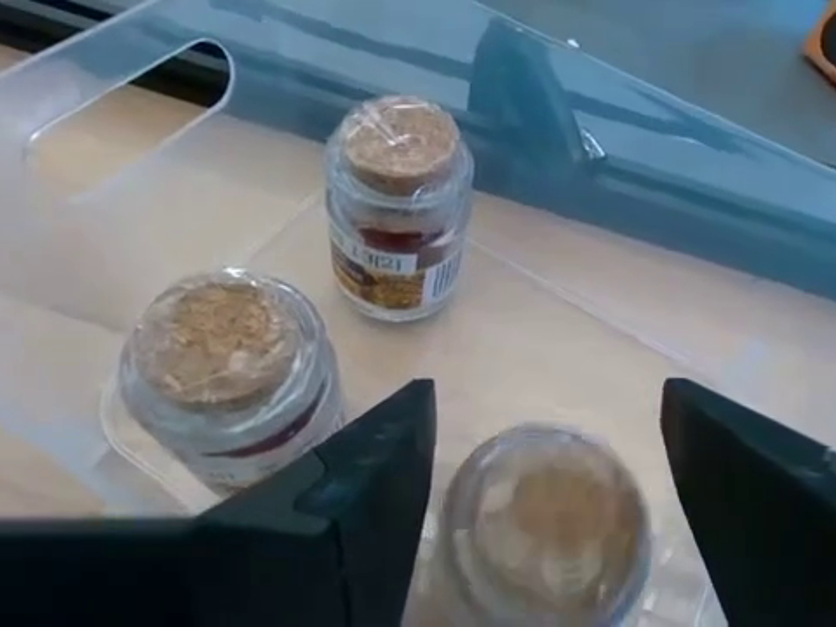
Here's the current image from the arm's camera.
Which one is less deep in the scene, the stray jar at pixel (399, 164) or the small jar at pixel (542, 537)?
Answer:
Going with the small jar.
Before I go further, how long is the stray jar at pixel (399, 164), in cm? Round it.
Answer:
Estimated 7 centimetres.
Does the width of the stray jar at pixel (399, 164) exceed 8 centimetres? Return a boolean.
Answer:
False
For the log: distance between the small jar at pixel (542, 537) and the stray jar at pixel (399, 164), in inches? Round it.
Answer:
I get 4 inches.
